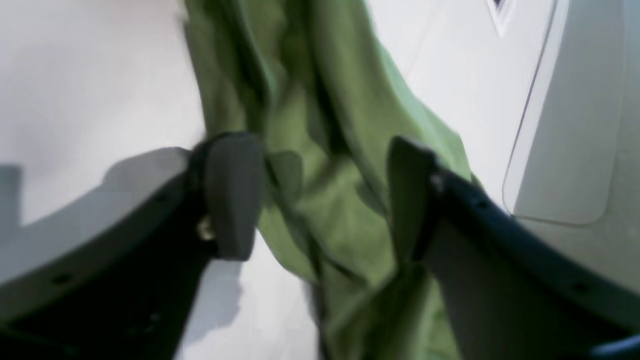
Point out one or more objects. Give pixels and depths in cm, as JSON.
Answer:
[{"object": "t-shirt", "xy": [325, 121], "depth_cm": 18.7}]

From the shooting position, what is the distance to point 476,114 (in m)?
0.342

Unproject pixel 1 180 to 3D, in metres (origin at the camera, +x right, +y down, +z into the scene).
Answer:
(-0.117, 0.000, 0.105)

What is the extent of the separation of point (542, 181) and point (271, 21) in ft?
1.469

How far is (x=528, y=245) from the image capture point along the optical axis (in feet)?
0.201

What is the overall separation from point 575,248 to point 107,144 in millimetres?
490

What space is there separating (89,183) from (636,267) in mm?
509

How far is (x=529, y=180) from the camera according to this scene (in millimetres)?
435

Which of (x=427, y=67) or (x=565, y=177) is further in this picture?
(x=565, y=177)

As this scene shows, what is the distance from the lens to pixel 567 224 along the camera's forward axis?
382 mm

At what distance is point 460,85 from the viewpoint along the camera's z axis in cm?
31.0

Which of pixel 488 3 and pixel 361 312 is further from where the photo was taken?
pixel 488 3

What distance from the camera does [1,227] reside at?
10.6cm

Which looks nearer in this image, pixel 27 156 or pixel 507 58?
pixel 27 156

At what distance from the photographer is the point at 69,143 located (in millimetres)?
116

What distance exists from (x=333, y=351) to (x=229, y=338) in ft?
0.282

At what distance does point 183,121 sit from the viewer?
143mm

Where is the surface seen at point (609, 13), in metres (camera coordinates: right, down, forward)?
(0.492, -0.283, 0.484)
